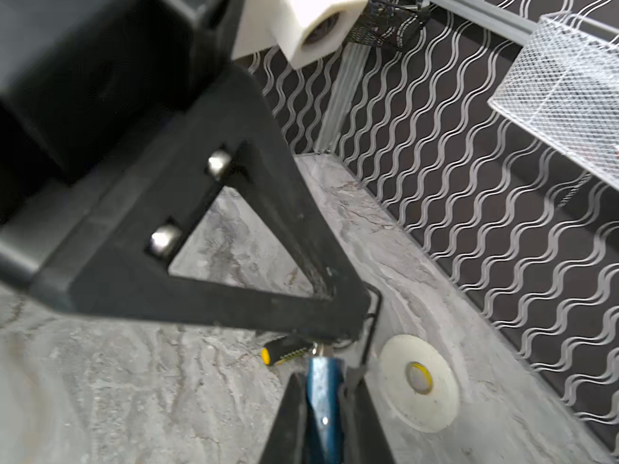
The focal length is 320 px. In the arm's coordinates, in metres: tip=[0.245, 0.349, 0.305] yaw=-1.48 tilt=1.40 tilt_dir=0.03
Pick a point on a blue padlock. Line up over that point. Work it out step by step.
Blue padlock: at (324, 404)
Going straight down, the gripper lands at: (320, 390)
Offset right in the image ≈ -0.002 m
Offset up in the image ≈ -0.007 m
Image right, in the arm's axes = (cos(yaw), sin(yaw)) = (cos(-1.48), sin(-1.48)) = (0.091, -0.996)
Image up, in the arm's axes = (-sin(yaw), cos(yaw)) = (0.996, 0.091)
Move = offset right × image right + offset up × image up = -0.002 × (0.091, -0.996) + (-0.007) × (0.996, 0.091) = (-0.007, 0.001) m
Target = tip + move = (0.245, 0.349) + (-0.007, 0.001) = (0.238, 0.350) m
Distance to move = √((-0.007)² + 0.001²) = 0.007 m
Already lined up (within 0.02 m)? 0.007 < 0.02, so yes
